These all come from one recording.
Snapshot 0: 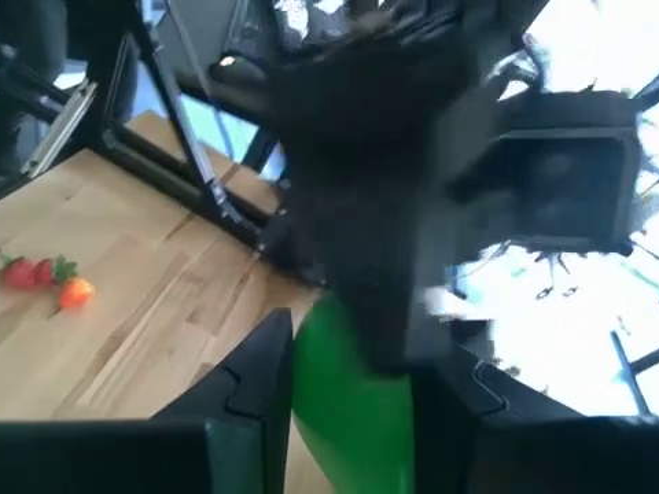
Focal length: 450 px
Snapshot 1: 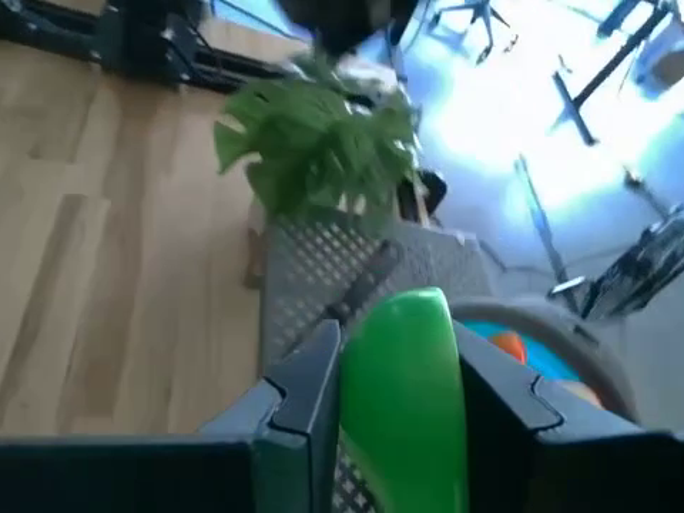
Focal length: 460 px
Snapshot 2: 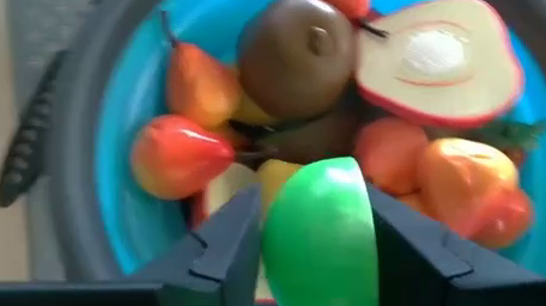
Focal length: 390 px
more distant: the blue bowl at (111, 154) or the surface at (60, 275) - the surface at (60, 275)
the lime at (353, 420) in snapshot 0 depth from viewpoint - 0.083 m
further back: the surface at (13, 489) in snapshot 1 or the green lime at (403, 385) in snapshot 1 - the green lime at (403, 385) in snapshot 1
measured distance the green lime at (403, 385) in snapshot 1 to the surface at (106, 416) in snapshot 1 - 0.386 m
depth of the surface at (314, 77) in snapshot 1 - 0.395 m
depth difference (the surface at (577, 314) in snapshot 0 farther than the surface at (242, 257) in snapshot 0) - 2.458 m
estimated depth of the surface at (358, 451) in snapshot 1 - 0.088 m
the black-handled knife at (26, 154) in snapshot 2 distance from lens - 0.186 m
